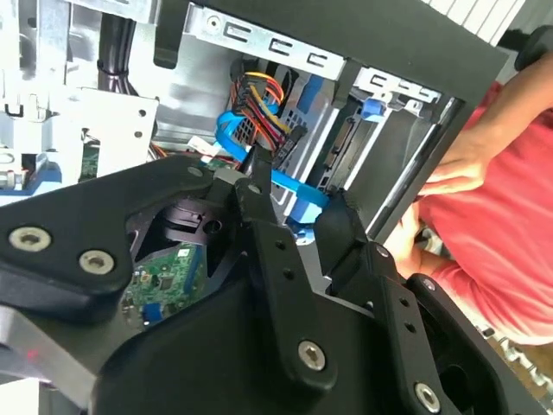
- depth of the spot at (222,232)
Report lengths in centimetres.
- 11.1 cm
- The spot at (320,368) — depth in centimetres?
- 6.2 cm
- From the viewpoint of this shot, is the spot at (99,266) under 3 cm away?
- Nope
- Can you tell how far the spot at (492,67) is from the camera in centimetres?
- 22.8 cm
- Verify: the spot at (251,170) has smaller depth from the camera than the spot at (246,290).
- Nope
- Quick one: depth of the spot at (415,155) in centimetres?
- 26.1 cm
